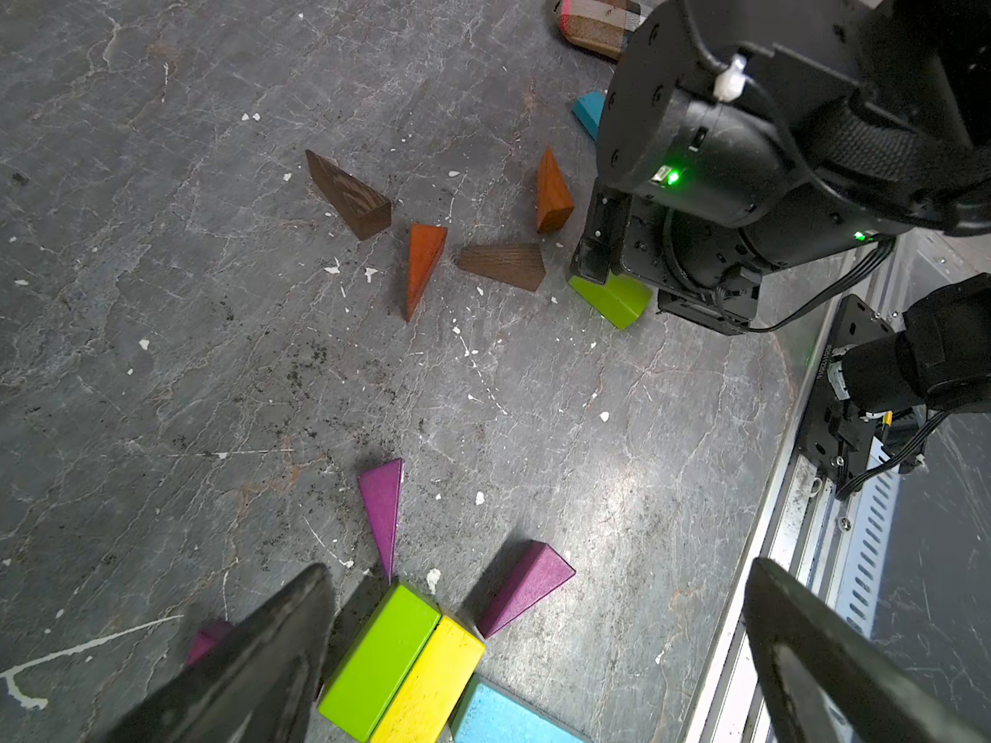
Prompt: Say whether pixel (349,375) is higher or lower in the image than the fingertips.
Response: Higher

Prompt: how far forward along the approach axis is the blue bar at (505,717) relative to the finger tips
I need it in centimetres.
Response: 6.0 cm

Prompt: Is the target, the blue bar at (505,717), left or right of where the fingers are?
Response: Left

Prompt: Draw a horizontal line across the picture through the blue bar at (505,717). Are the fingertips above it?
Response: Yes

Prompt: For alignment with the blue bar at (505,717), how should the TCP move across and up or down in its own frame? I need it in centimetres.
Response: 1.9 cm to the left, then 18.8 cm down

